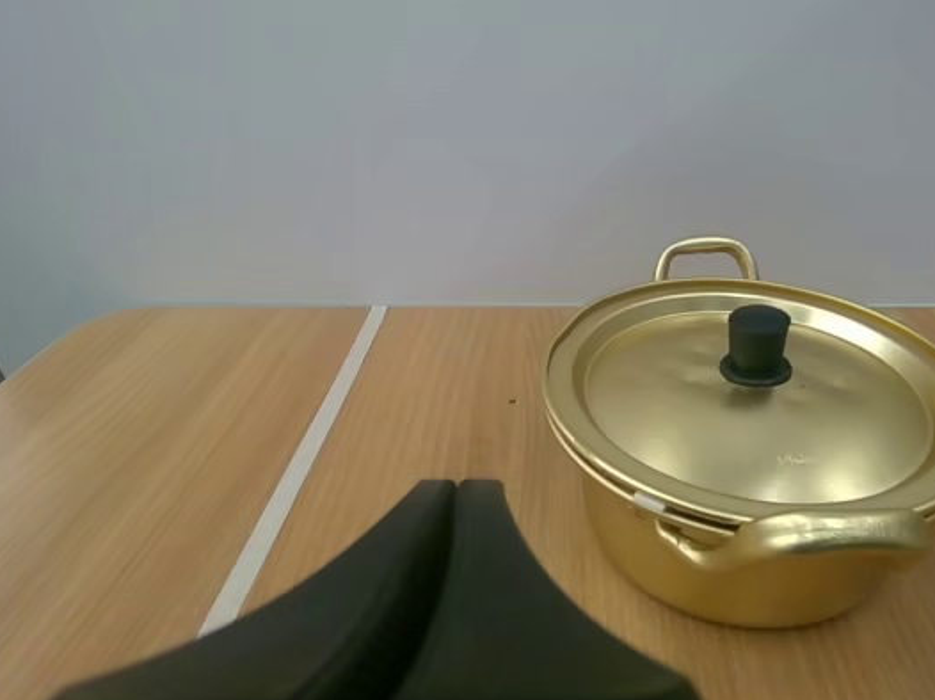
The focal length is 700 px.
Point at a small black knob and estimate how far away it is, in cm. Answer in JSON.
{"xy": [756, 343], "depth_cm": 26.0}
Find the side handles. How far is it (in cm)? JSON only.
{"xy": [818, 537], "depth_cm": 20.2}
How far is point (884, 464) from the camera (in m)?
0.235
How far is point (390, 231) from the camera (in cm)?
47.4
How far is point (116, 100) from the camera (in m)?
0.435
